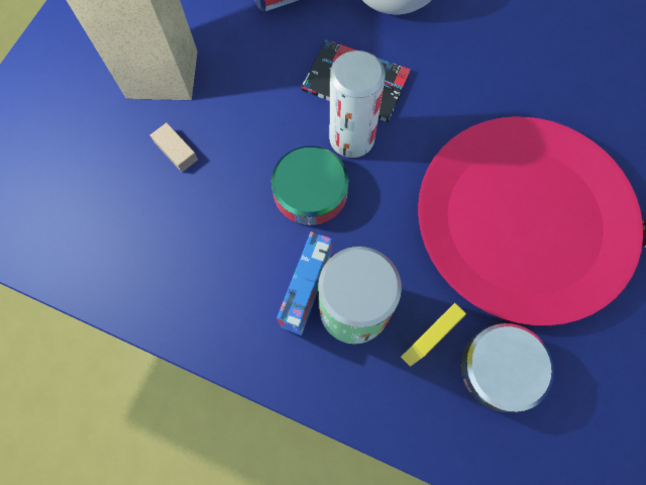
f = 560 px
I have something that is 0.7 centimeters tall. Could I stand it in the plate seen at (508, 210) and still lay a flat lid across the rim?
yes
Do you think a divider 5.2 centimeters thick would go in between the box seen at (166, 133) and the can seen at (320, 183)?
yes
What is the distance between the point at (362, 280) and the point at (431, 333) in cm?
7.7 centimeters
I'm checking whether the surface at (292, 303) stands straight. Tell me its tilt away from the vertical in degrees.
90 deg
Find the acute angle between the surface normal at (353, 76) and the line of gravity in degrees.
0 deg
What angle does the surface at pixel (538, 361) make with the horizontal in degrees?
0 deg
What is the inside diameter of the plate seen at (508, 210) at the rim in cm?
24.2 centimeters
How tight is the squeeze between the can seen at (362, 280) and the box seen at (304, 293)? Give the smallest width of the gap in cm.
0.7 centimeters
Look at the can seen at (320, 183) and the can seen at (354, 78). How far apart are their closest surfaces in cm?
1.4 centimeters
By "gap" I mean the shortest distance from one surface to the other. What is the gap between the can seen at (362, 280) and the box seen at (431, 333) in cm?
3.2 centimeters
